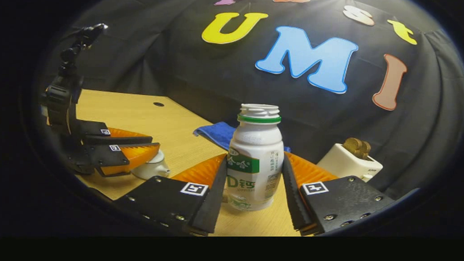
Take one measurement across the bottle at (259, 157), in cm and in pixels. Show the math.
Real size ≈ 5.2 cm
Edges: (227, 152), (283, 162)
Size in the image = √((283 - 227)² + (162 - 152)²) = 57 px
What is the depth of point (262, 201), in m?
0.128
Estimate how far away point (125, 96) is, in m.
0.610
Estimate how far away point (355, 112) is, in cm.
42.2
